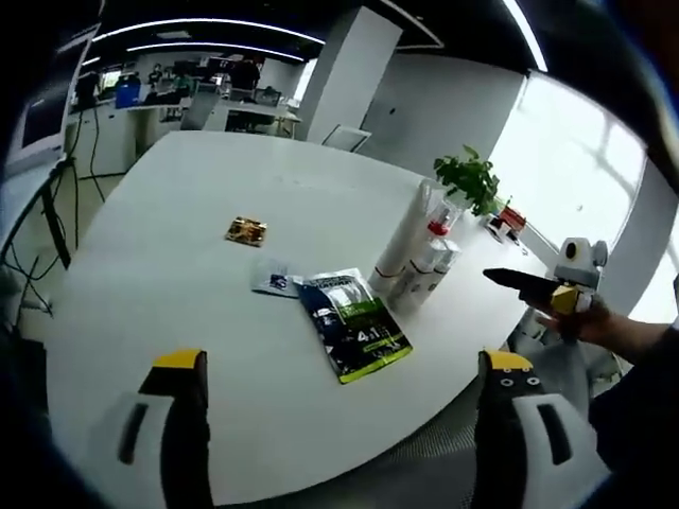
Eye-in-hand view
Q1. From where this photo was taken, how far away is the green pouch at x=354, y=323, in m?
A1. 0.28 meters

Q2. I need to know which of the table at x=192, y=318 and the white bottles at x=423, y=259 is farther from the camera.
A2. the white bottles

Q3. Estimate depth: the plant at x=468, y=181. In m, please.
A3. 0.89 meters

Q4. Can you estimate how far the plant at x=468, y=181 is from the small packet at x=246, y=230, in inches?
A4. 38 inches

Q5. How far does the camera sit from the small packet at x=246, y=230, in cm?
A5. 35 centimeters

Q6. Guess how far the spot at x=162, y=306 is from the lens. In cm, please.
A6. 19 centimeters

